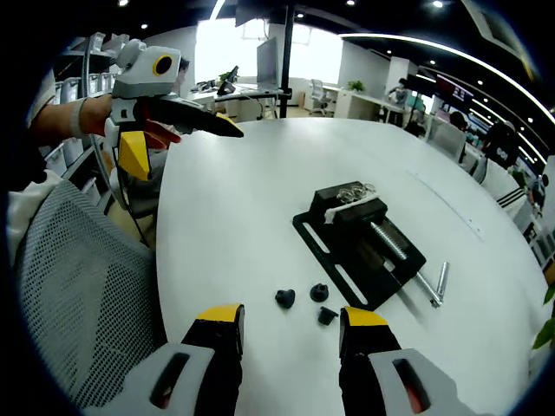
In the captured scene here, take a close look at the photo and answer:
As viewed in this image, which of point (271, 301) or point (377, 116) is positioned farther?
point (377, 116)

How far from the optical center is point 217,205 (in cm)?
25.5

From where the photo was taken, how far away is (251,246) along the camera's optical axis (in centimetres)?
21.0

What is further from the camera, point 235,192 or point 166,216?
point 235,192

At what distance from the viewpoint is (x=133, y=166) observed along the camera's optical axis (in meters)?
0.089

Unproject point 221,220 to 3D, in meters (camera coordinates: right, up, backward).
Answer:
(-0.086, 0.000, -0.235)

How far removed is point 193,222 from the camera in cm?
22.9

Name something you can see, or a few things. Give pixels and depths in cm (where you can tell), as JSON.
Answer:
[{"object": "vise", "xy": [365, 233], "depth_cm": 20.2}, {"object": "grey mesh chair", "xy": [78, 285]}, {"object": "stoppers", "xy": [318, 293], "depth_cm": 16.3}]

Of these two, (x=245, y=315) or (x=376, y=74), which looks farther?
(x=376, y=74)

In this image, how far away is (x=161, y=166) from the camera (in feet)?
2.281

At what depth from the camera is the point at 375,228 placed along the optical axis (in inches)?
7.65

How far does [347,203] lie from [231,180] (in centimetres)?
20.0

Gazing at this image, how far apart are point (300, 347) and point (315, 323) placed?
27mm

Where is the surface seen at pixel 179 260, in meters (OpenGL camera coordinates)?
(-0.125, -0.047, -0.185)

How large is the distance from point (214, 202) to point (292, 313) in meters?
0.191

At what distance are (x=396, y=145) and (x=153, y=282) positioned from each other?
81.0 cm

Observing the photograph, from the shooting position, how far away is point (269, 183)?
0.998 ft

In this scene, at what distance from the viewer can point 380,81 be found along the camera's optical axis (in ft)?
13.166
